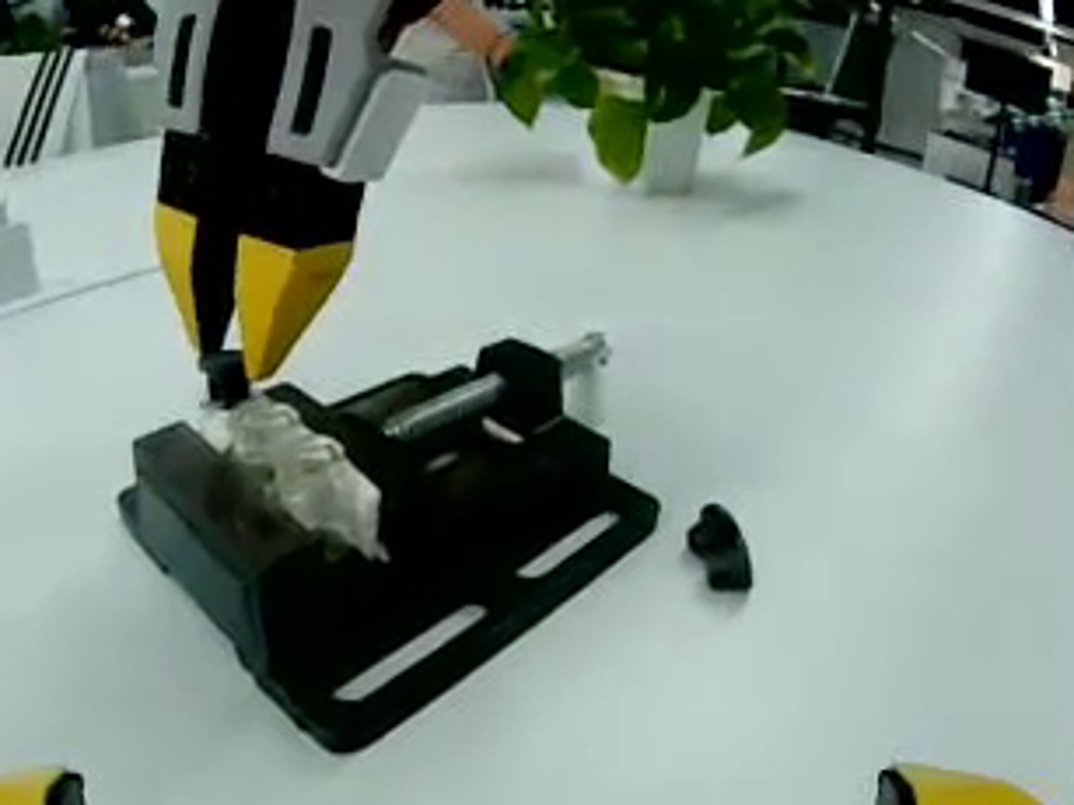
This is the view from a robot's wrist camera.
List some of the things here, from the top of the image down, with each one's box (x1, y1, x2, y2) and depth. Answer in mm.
computer monitor: [962, 38, 1053, 112], 3486 mm
black bench vise: [119, 336, 658, 752], 236 mm
small black plastic part: [199, 350, 252, 410], 211 mm
clear plastic part: [199, 396, 388, 560], 199 mm
small black plastic part: [686, 504, 752, 595], 246 mm

